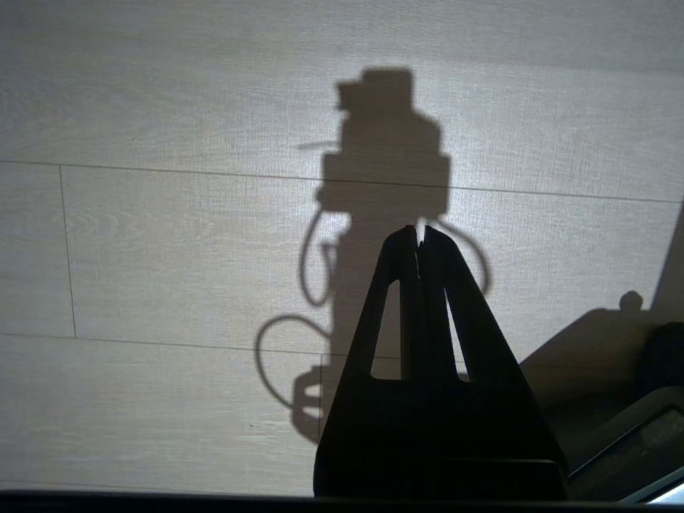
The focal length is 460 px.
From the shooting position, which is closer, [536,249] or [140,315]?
[536,249]

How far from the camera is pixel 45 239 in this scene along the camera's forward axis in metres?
0.54

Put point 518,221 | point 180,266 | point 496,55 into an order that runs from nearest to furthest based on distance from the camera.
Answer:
point 496,55
point 518,221
point 180,266

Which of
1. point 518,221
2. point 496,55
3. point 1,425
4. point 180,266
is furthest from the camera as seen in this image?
point 1,425

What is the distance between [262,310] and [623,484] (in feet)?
1.24

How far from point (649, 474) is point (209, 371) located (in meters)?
0.45

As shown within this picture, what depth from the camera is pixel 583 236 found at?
0.48 m

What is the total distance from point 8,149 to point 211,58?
241 millimetres

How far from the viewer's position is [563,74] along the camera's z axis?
17.75 inches

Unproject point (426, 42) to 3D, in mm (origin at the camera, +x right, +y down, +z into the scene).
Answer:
(84, -212, 456)

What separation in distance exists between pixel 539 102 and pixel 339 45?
8.27 inches

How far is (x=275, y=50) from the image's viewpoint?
471mm

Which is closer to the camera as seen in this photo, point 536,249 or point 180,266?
point 536,249

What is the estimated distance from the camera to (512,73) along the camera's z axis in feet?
1.49

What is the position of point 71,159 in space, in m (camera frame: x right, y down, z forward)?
(-0.284, -0.102, 0.513)

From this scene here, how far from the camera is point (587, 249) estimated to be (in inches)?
19.12

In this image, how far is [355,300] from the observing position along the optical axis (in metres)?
0.52

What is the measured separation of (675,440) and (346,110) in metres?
0.41

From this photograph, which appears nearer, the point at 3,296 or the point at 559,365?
the point at 559,365

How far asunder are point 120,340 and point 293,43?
1.254 feet

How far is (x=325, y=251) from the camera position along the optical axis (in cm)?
51.0

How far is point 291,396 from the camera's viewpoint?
0.55 metres

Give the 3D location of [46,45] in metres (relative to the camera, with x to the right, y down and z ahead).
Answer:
(-0.295, -0.212, 0.490)
